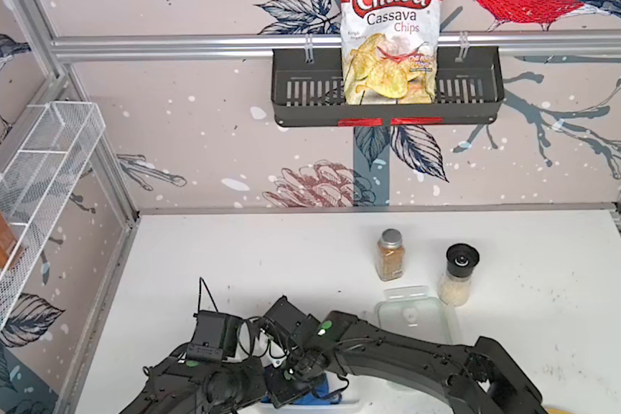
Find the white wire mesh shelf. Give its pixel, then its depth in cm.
(29, 180), 85.3 cm
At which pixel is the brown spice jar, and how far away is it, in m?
(391, 249), 1.040 m
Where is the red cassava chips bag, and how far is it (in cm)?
(390, 2), 86.5 cm
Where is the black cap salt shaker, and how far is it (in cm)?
(461, 259), 98.8 cm
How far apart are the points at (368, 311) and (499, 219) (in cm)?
42.5
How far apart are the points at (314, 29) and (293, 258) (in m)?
0.463
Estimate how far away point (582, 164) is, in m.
1.221
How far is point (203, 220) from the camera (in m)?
1.214
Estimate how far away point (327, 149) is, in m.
1.166
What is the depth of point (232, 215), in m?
1.245
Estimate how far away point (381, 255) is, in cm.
104.4
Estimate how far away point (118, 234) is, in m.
1.252
